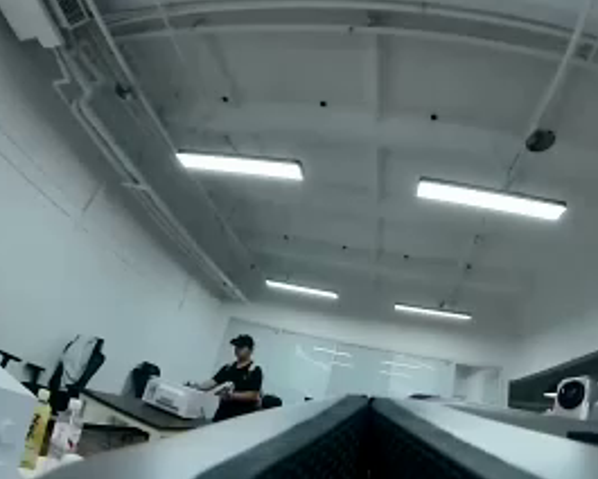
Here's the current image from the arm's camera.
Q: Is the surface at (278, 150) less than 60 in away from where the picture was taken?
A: no
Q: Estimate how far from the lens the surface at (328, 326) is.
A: 598.4 cm
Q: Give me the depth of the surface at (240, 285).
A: 651.0 cm
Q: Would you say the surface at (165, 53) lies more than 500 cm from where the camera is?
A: no
